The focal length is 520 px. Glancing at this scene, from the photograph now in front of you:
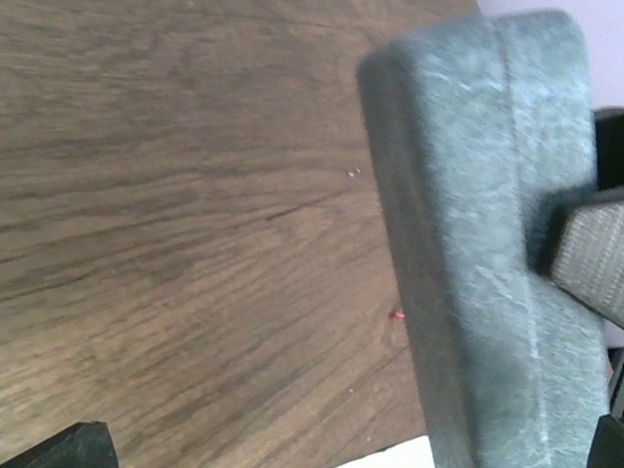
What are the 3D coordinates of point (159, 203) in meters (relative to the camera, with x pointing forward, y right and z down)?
(0.228, -0.065, -0.013)

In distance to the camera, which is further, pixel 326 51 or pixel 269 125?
pixel 326 51

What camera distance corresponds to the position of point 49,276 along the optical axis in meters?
0.188

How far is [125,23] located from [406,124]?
0.648ft

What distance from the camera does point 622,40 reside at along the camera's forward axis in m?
0.538

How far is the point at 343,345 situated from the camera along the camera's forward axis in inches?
11.00

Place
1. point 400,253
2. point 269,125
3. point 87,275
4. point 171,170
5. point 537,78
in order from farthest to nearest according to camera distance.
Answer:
point 269,125 → point 171,170 → point 87,275 → point 400,253 → point 537,78

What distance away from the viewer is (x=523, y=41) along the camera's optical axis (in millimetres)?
86

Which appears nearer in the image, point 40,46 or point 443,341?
point 443,341

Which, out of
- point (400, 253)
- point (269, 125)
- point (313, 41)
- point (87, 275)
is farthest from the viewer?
point (313, 41)

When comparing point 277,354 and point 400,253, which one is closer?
point 400,253

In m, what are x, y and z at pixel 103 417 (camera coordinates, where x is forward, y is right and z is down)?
(0.185, -0.075, 0.066)

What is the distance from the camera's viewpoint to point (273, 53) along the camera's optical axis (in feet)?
1.013

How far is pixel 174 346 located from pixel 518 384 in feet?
0.489

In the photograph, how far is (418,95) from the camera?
87mm

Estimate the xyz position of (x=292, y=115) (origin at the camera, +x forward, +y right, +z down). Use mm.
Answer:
(304, -11, -68)

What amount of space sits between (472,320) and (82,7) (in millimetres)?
217

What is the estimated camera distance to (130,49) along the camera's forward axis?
0.790 feet

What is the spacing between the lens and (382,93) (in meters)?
0.098

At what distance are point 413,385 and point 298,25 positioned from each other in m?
0.237

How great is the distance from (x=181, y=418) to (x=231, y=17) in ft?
0.692

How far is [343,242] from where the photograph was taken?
30.4 cm

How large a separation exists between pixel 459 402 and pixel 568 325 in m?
0.028
